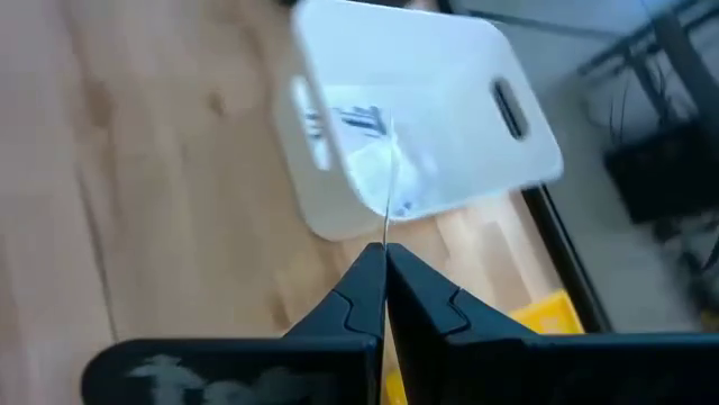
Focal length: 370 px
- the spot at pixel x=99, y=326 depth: 0.179 meters
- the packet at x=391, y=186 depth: 0.278 meters
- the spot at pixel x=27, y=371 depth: 0.162 meters
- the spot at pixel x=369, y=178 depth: 0.277 meters
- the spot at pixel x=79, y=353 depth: 0.172 meters
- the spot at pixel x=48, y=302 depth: 0.173 meters
